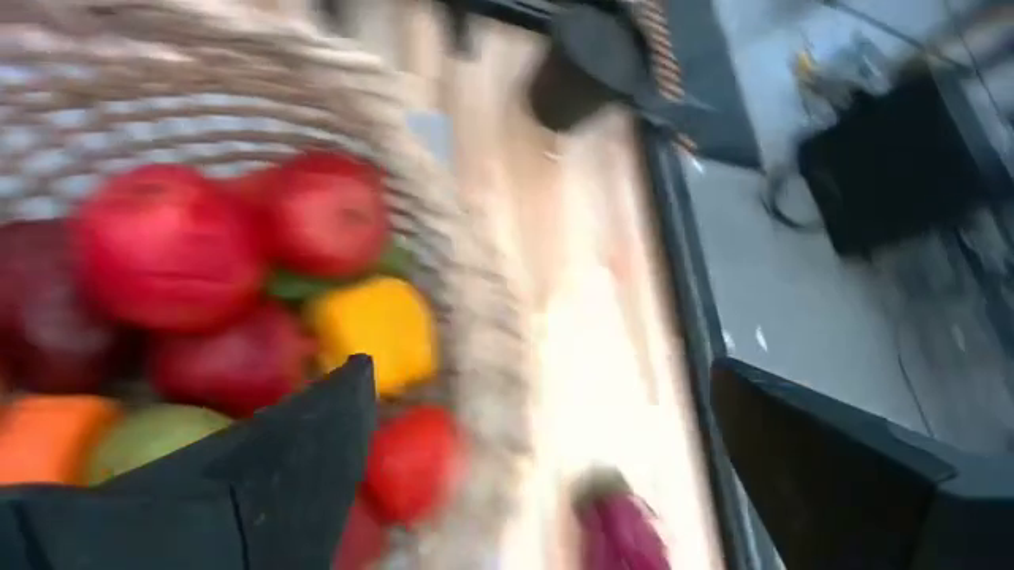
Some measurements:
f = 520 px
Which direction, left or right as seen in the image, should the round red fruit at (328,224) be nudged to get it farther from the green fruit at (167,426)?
Right
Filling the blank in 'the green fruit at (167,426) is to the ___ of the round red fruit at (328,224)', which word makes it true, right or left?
Left
